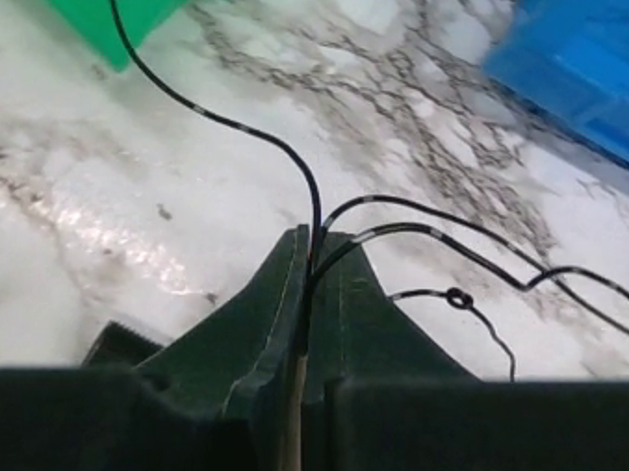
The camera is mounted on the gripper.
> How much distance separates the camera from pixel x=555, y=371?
280 mm
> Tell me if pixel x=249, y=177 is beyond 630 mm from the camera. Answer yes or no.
no
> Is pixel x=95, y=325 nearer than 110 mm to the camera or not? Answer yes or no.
no
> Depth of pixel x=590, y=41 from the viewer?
239 mm
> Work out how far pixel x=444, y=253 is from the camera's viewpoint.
275 mm
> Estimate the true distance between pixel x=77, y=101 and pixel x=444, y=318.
152 mm
